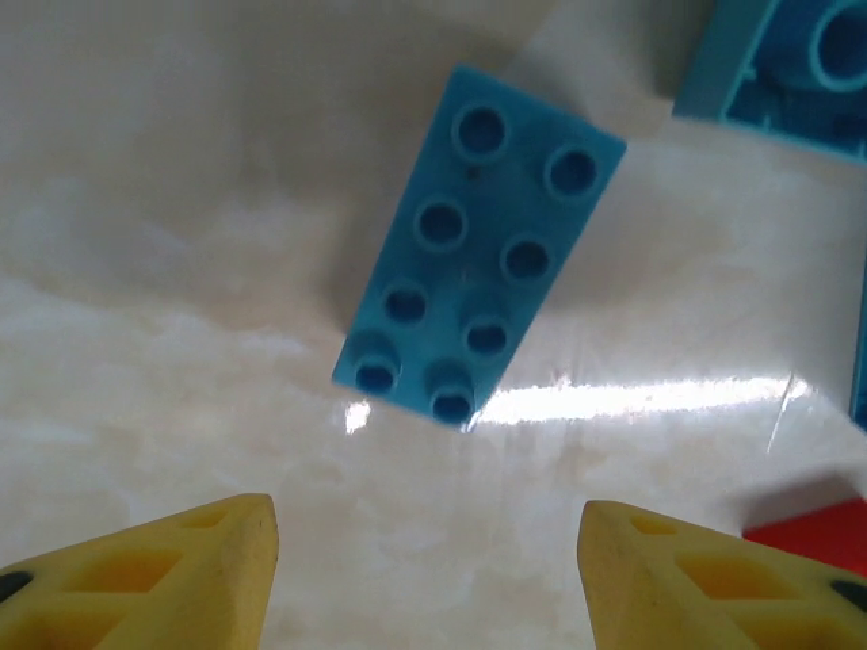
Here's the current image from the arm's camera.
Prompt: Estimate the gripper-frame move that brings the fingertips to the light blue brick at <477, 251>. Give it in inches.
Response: 0.3 right; 1.7 up; 0.9 forward

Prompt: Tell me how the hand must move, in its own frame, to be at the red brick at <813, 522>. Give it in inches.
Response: 4.0 right; 1.4 down; 1.3 forward

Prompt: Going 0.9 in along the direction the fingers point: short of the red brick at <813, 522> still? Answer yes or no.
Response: yes

